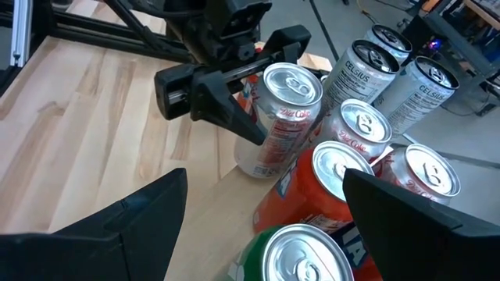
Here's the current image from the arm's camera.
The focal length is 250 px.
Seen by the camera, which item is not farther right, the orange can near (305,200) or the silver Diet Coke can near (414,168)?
the orange can

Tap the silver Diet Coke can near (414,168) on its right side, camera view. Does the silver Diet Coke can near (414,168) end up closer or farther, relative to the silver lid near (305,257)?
closer

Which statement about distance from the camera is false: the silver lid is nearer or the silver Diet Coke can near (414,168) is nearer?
the silver Diet Coke can is nearer

